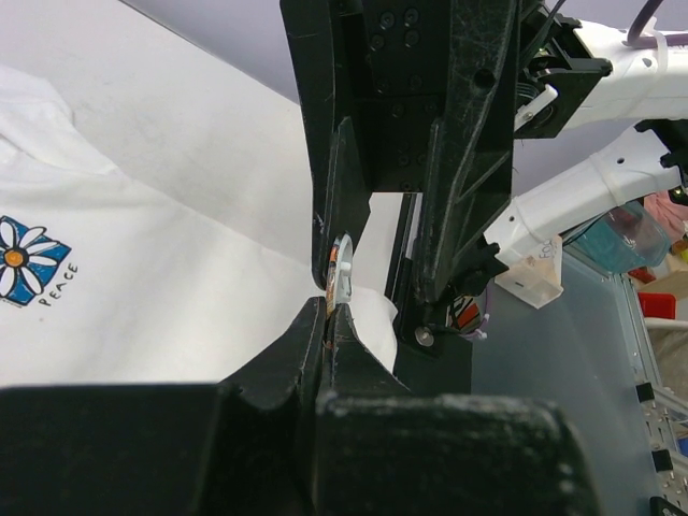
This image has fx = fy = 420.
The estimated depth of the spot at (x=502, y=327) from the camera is 67.5 cm.
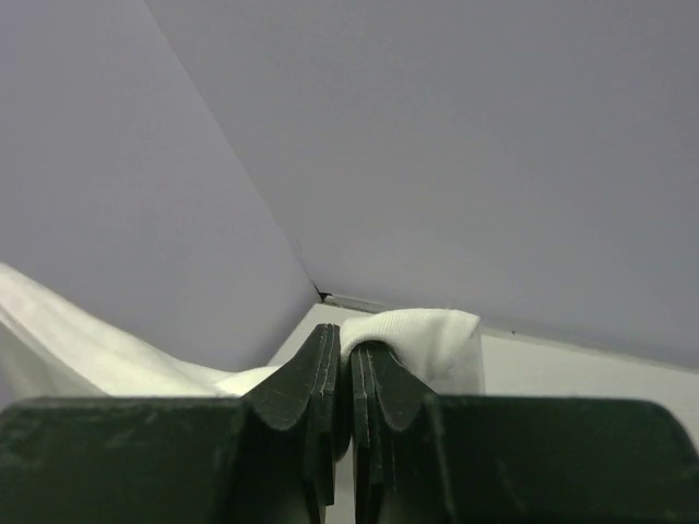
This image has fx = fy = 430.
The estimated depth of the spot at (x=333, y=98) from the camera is 66.2 cm.
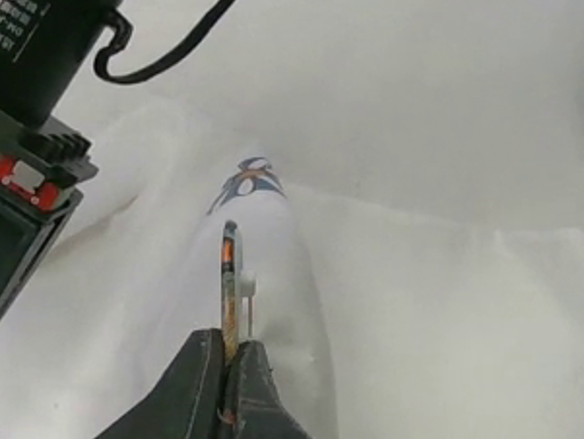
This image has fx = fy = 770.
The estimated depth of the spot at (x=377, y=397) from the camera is 40.7 cm.
